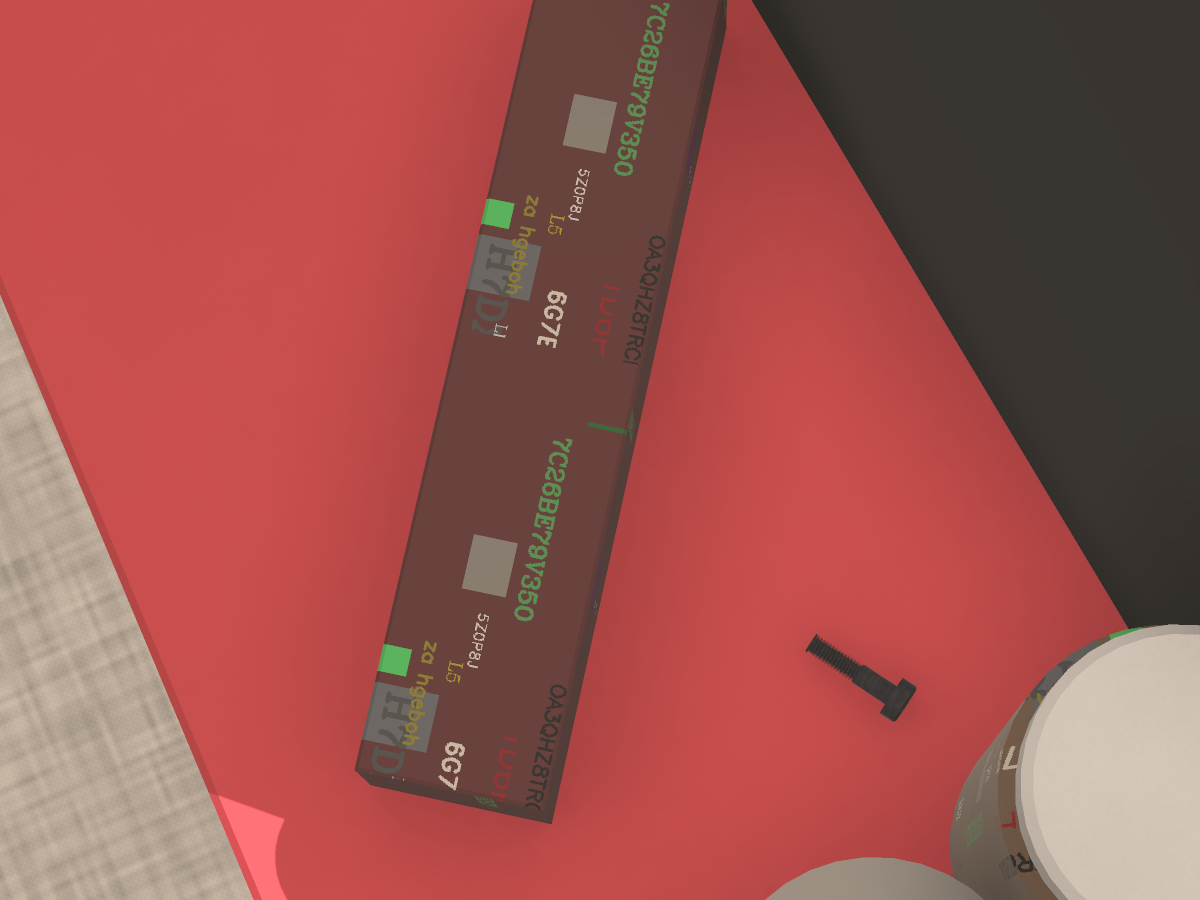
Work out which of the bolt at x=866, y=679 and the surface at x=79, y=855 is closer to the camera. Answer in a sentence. Of the bolt at x=866, y=679 and the surface at x=79, y=855, the camera is closer to the bolt at x=866, y=679.
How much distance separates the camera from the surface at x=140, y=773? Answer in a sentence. Measured from the camera, the surface at x=140, y=773 is 133.6 centimeters away.
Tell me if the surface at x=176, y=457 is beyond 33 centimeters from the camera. yes
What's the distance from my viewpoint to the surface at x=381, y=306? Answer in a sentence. The surface at x=381, y=306 has a depth from the camera of 75.1 centimeters.
